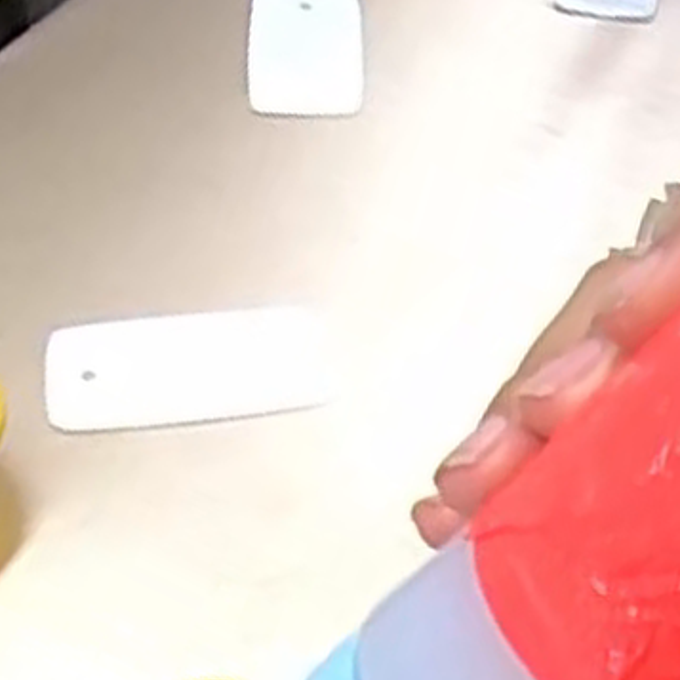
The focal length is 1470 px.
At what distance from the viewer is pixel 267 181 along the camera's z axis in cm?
61.6

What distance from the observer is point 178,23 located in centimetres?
70.0

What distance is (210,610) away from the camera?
46.6cm

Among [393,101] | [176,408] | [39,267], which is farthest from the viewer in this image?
[393,101]

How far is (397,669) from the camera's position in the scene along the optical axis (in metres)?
0.191

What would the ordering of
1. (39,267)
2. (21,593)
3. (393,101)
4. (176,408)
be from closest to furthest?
(21,593)
(176,408)
(39,267)
(393,101)

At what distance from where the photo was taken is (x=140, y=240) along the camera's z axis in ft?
1.945

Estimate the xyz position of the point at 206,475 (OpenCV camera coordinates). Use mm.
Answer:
(-45, 46, 507)

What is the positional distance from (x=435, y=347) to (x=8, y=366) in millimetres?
155

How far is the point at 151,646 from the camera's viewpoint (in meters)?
0.457

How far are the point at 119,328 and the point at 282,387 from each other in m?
0.069

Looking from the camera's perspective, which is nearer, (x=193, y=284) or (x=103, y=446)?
(x=103, y=446)

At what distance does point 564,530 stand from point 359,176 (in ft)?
1.501

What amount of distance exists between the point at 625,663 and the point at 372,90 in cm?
52.1

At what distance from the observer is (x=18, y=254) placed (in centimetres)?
58.5

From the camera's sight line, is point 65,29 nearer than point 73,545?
No

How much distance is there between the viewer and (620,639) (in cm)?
17.0

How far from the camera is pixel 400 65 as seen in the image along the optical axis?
68.9cm

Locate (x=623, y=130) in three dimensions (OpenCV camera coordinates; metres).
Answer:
(0.128, -0.095, 0.657)

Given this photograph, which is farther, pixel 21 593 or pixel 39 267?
pixel 39 267

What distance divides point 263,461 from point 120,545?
57 mm

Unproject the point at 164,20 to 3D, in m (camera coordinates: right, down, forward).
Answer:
(-0.084, -0.153, 0.701)

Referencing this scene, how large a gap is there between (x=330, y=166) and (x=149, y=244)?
0.087 metres
